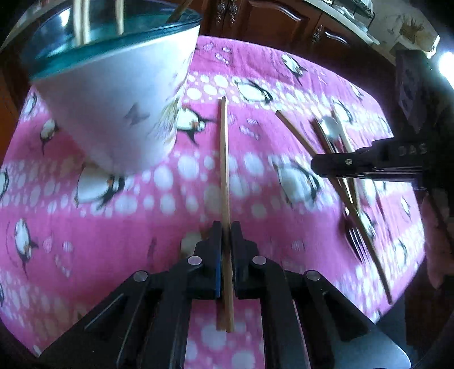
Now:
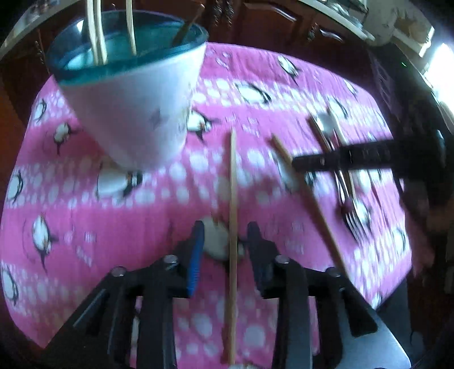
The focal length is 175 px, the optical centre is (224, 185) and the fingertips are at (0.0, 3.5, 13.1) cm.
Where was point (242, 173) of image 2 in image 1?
[237, 180]
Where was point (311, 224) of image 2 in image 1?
[312, 240]
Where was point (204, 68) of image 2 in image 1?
[201, 62]
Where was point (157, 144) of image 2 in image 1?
[140, 143]
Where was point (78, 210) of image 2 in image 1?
[57, 216]
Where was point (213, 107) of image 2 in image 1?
[209, 105]
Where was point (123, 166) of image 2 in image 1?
[105, 169]
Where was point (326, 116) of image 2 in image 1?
[331, 120]
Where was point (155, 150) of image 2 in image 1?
[139, 151]
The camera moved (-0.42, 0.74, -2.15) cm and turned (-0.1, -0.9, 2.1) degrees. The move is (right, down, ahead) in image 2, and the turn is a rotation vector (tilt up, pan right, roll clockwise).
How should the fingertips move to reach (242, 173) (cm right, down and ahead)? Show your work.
Same point in image 1: (237, 180)
Lens distortion: small
Corrected for the turn = (237, 180) rotated by (0.1, 0.9, -2.1) degrees = (240, 179)
Disparity in y = 179 - 173 = 6 px, too small to triangulate
Depth ≈ 17.5 cm
Right of the camera = (x - centre x) · depth / focal length = (242 - 224) · 17.5 / 175 = 1.8 cm
Down from the camera = (y - centre y) · depth / focal length = (173 - 185) · 17.5 / 175 = -1.2 cm
Offset = (right, down, depth) - fingertips = (1.8, -1.2, 17.5) - (0.0, 3.5, 13.1) = (1.8, -4.7, 4.4) cm
Is that point where the fingertips would close? no
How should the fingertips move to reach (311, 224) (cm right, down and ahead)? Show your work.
Same point in image 1: (312, 240)
Lens distortion: too large to triangulate
Depth ≈ 16.0 cm
Right of the camera ≈ 8.9 cm
Down from the camera ≈ 4.0 cm
Offset = (right, down, depth) - fingertips = (8.9, 4.0, 16.0) - (0.0, 3.5, 13.1) = (8.9, 0.5, 2.9) cm
Is that point where the fingertips would close? no
